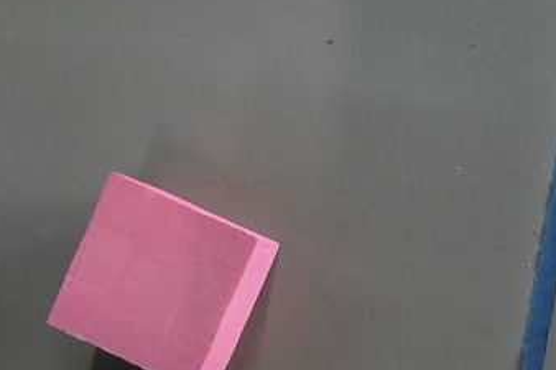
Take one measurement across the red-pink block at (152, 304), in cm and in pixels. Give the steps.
Real size ≈ 6.1 cm
Edge pixels: (128, 360), (196, 207)
Size in pixels = √((196 − 128)² + (360 − 207)²) = 167 px
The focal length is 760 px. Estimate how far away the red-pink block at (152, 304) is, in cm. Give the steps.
Depth = focal length × real size / size in pixels = 760 × 6.1 / 167 = 27.8 cm
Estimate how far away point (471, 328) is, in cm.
32.8
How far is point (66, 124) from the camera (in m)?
0.338
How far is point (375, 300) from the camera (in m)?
0.331
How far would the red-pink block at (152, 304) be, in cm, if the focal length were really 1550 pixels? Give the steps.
Depth = focal length × real size / size in pixels = 1550 × 6.1 / 167 = 56.6 cm
